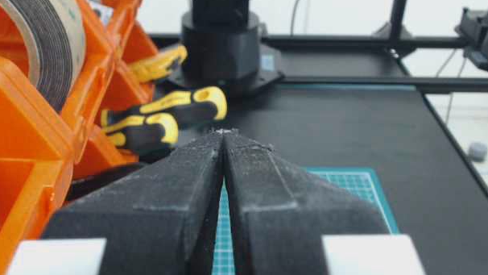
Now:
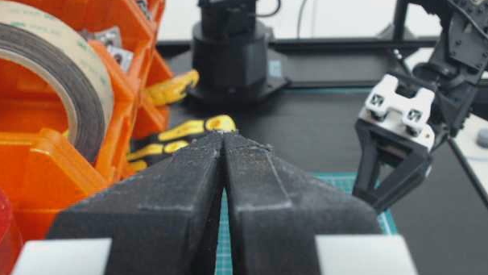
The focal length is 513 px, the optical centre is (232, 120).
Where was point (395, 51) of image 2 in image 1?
[392, 50]
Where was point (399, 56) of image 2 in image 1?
[395, 56]
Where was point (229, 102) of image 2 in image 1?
hidden
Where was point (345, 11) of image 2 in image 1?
[339, 16]
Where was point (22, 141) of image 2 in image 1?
out of view
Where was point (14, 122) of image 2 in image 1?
out of view
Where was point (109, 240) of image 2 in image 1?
on the gripper
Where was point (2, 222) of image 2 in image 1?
out of view
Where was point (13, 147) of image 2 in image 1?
out of view
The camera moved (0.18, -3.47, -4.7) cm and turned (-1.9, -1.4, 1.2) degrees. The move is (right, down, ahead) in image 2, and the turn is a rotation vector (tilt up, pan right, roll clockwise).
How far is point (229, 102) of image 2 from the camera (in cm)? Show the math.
Same point in image 1: hidden, so can't triangulate
Estimated depth ≈ 75.3 cm
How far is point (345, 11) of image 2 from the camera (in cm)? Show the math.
Same point in image 1: (339, 16)
Lens distortion: small
Without the rotation = (339, 16) rotated by (1.9, 1.4, -1.2) degrees = (351, -5)
Disparity in y = -5 − 11 = -16 px
Pixels from centre = -5 − 120 = -125 px
Depth = (focal length × move down − pixels from centre × move ahead) / disparity = (513 × (-3.47) − (-125) × (-4.7)) / (-16) = (-1780.11 − 587.5) / (-16) = -2367.61 / (-16) = 148.0 cm
